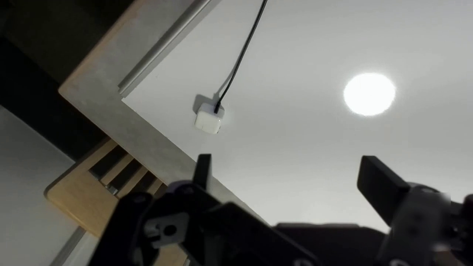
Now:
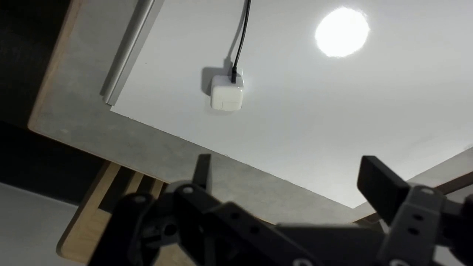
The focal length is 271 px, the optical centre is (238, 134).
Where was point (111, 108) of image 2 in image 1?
[122, 99]
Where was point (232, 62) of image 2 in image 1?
[218, 98]
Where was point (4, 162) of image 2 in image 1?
[31, 104]
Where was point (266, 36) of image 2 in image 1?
[249, 87]
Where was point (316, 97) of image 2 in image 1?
[280, 145]
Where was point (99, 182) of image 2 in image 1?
[96, 150]
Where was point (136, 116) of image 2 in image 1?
[139, 111]
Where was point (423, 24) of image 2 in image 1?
[369, 120]
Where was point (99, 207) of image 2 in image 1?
[89, 170]
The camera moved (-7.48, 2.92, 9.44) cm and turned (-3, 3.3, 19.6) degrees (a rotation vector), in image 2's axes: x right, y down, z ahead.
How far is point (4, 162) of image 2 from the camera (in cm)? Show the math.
In image 1: (31, 104)
Lens distortion: small
Without the rotation = (31, 104) rotated by (3, -3.3, -19.6) degrees = (5, 166)
Shift in y = 166 - 162 = 4 px, too small to triangulate
Depth by eye ≈ 152.1 cm
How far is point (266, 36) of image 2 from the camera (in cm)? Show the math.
In image 1: (249, 87)
Lens distortion: small
Without the rotation = (249, 87) rotated by (3, -3.3, -19.6) degrees = (215, 74)
Shift in x = 215 - 266 = -51 px
Pixels from centre = 215 - 238 = -23 px
Depth = (focal length × move right - pixels from centre × move ahead) / shift = (271 × (-7.48) - (-23) × 9.44) / (-51) = (-2027.08 - (-217.12)) / (-51) = -1809.96 / (-51) = 35.5 cm
